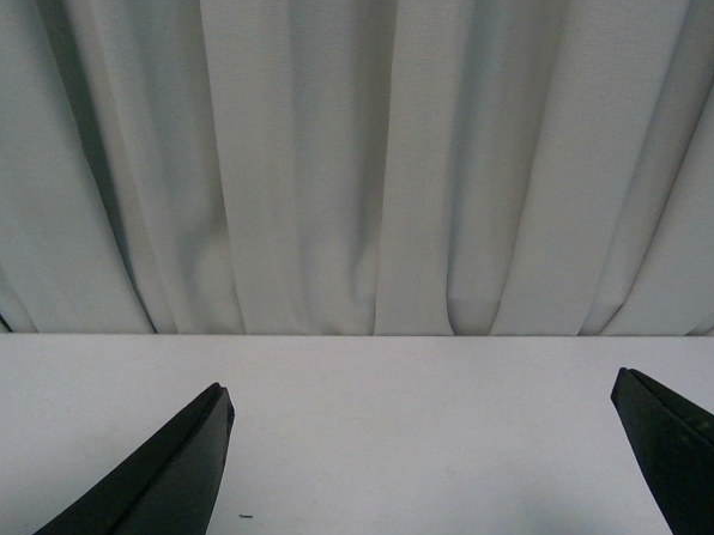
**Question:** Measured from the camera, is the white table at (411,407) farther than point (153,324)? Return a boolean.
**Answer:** false

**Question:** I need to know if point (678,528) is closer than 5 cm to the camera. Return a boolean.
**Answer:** false

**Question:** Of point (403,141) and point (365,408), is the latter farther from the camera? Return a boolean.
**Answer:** true

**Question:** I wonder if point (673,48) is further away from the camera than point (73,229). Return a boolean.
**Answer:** false

